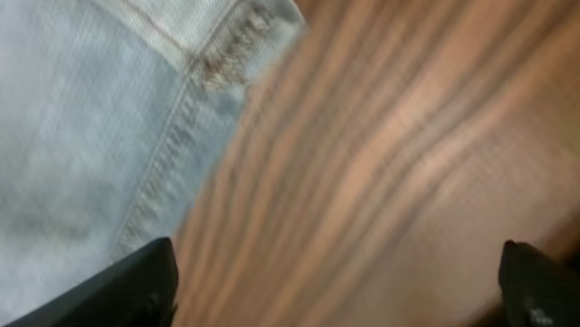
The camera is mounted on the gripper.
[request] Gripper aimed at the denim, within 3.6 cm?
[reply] No
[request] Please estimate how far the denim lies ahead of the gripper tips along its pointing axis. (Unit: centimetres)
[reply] 4.5 cm
